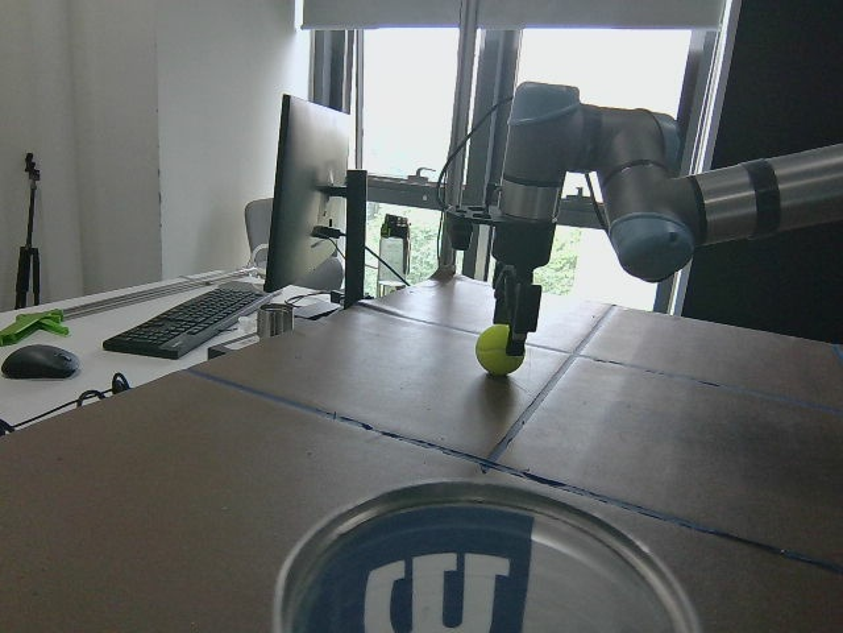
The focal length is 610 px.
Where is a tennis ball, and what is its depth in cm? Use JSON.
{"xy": [490, 348], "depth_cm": 80.5}
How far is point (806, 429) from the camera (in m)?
0.741
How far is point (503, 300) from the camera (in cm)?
77.4
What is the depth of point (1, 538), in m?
0.431
